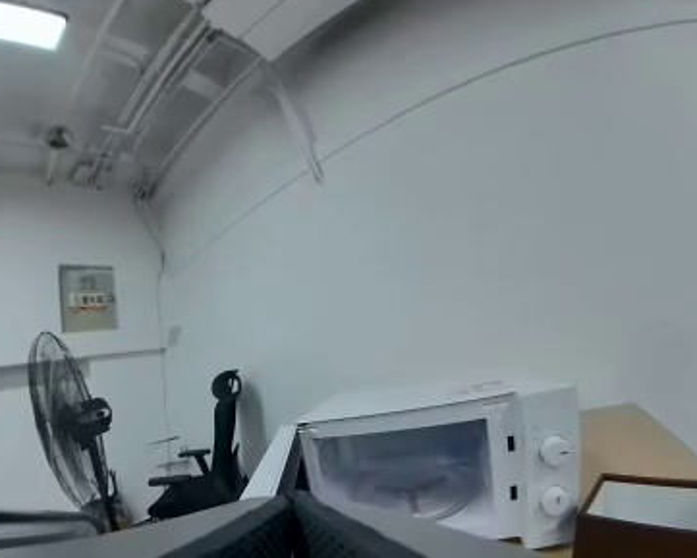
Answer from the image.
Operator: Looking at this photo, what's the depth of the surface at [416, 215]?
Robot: 55.6 inches.
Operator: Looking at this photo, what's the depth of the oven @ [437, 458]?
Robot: 24.3 inches.
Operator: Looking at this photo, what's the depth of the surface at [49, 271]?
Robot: 65.6 inches.
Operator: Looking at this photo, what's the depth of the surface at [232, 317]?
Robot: 77.1 inches.
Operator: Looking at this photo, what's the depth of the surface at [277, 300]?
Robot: 69.8 inches.
